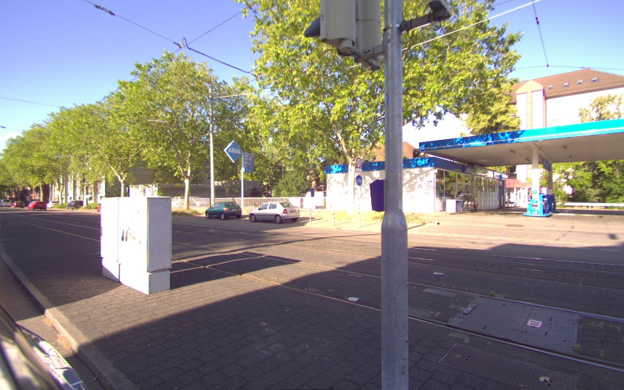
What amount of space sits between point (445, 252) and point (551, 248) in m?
3.70

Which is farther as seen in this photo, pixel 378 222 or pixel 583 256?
pixel 378 222

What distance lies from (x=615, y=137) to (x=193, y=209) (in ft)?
117

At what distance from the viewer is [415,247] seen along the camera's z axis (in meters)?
9.02

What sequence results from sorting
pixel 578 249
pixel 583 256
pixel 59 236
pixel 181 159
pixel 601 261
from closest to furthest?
1. pixel 601 261
2. pixel 583 256
3. pixel 578 249
4. pixel 59 236
5. pixel 181 159

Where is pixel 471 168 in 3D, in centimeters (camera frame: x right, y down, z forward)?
(1465, -223, 2886)

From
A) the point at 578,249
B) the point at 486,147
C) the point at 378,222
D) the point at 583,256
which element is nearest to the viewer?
the point at 583,256

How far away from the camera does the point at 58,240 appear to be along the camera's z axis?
1183 centimetres

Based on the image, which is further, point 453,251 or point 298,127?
point 298,127

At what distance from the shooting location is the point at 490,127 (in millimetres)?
51046

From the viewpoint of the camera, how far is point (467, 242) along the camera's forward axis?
10.4 m

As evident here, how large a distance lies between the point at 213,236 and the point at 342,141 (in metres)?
11.6

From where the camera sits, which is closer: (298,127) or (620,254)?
(620,254)

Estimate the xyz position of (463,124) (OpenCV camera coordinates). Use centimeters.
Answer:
(2909, -1245, 6024)

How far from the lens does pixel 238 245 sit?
965cm

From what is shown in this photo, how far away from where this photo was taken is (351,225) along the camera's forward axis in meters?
19.0

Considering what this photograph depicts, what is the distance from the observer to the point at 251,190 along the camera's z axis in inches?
2175

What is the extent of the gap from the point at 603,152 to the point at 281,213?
24462mm

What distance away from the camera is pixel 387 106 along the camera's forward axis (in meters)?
1.87

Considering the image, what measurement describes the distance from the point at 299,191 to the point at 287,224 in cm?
1176

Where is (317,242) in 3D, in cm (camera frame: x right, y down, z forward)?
(31, 146, 1005)

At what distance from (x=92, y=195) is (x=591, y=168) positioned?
83.4 meters

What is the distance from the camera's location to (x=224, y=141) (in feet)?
103
